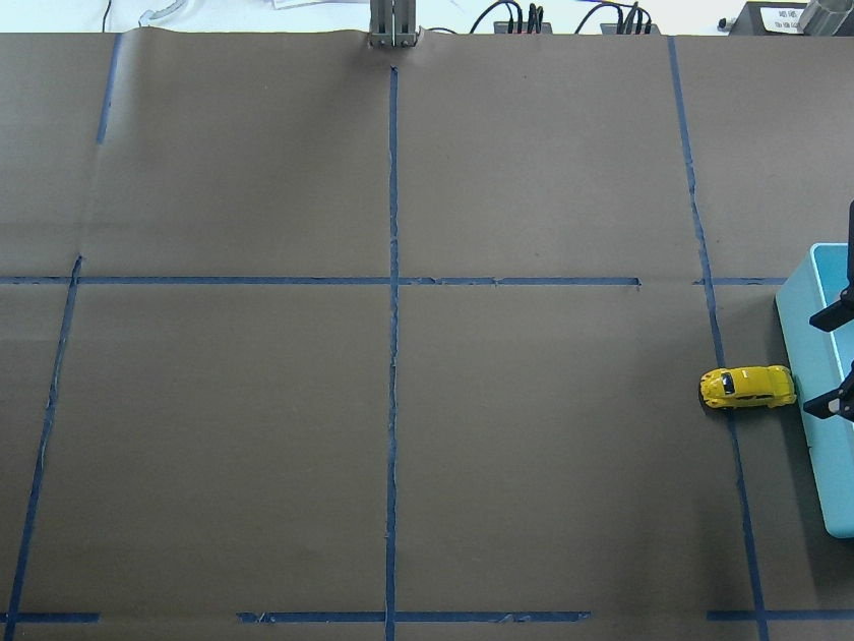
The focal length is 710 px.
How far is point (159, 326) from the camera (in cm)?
86.9
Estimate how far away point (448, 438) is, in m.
0.825
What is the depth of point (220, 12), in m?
1.194
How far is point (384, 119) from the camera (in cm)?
98.6
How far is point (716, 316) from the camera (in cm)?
88.7
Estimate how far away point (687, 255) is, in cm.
91.4
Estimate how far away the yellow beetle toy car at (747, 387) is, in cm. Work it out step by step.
Opposite edges: (700, 387), (794, 387)
Actual size ≈ 10.5 cm
Size in pixels = 794 - 700 = 94 px
Distance = focal length * actual size / size in pixels = 710 * 10.5 / 94 = 79.3 cm
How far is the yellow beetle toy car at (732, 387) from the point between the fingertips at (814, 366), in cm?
18.1
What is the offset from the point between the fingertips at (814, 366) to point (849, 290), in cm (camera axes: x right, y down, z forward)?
1.8, -6.6, -2.0
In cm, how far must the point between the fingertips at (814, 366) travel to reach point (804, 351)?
21.4
